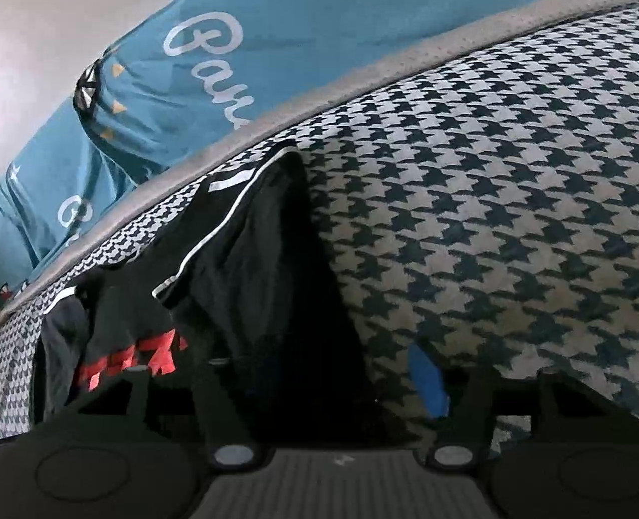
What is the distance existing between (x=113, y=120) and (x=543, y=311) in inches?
17.45

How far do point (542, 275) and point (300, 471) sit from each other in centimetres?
14.3

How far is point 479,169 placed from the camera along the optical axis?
19.9 cm

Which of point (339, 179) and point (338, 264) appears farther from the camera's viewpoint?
point (339, 179)

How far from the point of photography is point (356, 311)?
19.0cm

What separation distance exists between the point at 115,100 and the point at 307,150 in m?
0.251

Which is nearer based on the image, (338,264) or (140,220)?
(338,264)

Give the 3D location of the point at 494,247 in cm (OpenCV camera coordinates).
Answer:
(8.5, -0.6, 16.9)

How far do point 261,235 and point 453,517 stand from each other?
0.677ft

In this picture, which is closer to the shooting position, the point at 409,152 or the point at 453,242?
the point at 453,242

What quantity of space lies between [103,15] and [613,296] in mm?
593

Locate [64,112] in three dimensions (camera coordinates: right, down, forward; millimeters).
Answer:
(-328, -184, 369)

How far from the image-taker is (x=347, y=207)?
233 millimetres

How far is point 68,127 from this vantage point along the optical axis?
0.375 m

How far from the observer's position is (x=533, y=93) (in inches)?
8.30

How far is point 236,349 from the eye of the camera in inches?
8.07

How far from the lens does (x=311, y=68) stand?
33.2cm

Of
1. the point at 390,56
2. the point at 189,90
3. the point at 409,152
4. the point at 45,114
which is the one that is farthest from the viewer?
the point at 45,114

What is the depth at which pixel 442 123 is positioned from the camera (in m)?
0.235

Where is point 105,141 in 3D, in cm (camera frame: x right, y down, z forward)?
(-25.2, -13.7, 37.2)

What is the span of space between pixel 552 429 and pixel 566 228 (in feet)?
0.429

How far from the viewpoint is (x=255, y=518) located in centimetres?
4.3

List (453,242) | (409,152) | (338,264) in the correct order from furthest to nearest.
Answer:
(409,152) → (338,264) → (453,242)
